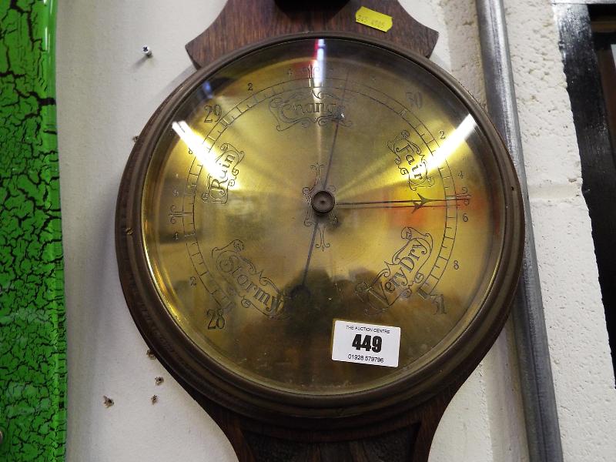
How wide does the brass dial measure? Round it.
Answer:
22 cm
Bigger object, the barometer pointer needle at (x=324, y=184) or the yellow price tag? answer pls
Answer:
the barometer pointer needle
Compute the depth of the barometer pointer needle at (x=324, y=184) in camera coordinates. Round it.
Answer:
33 cm
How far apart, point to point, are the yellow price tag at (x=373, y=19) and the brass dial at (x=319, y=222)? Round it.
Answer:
13 cm
